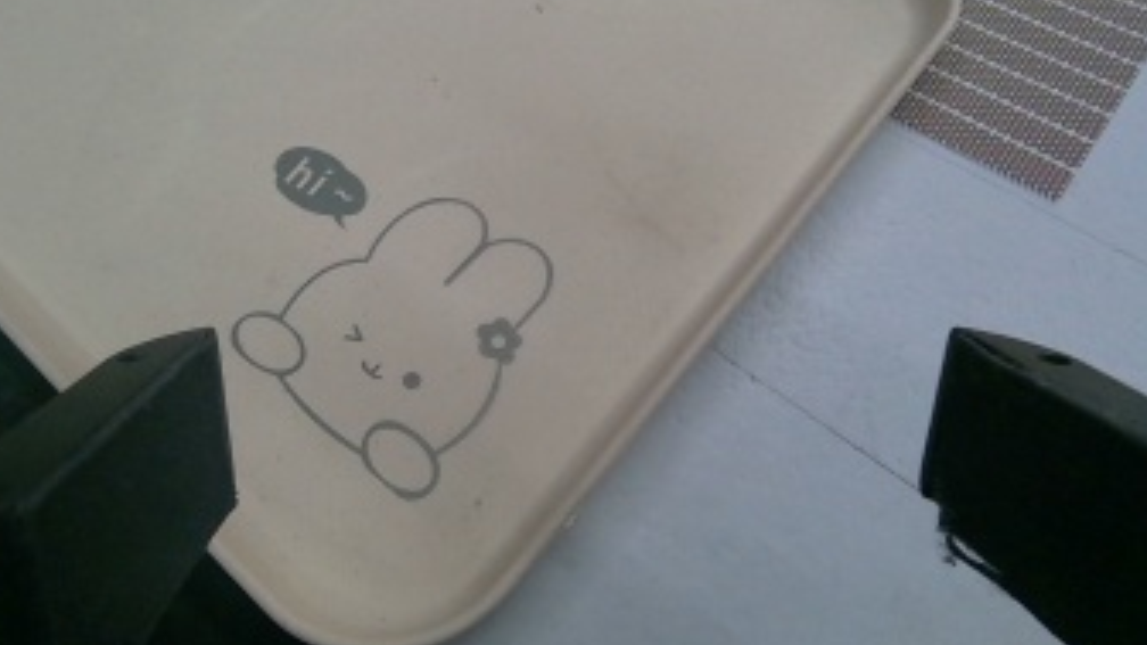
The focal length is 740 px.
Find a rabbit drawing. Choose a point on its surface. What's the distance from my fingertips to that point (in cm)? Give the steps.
Where the fingertips would meet: at (566, 356), depth ≈ 11.2 cm
Rabbit drawing: at (394, 349), depth ≈ 18.8 cm
Forward = object depth - fingertip depth = 18.8 - 11.2 = 7.6 cm
Right of the fingertips ≈ -3.7 cm
Down from the fingertips ≈ 0.3 cm
Total distance = √(forward² + right² + down²) = √(7.6² + (-3.7)² + 0.3²) = 8.5 cm
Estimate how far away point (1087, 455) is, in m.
0.070
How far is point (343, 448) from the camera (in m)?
0.177
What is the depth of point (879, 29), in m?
0.231
